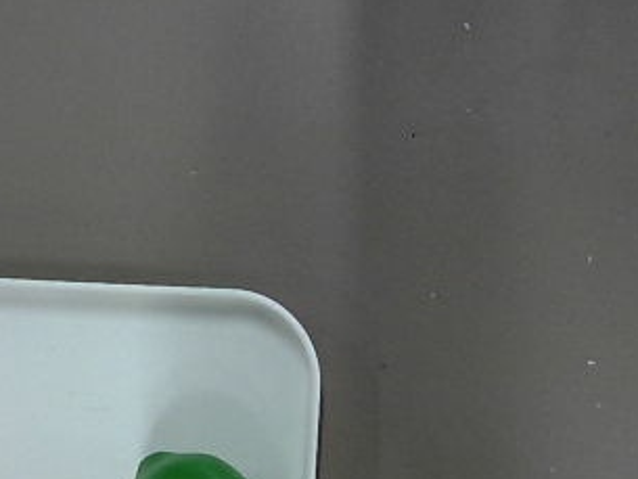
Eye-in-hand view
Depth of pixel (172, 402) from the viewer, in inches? 14.6in.
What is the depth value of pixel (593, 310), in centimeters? 34.6cm.
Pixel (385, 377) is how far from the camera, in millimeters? 358mm.
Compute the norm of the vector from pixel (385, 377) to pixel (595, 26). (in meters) 0.148m.
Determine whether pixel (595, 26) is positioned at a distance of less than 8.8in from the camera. No.
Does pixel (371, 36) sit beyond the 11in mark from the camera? Yes.
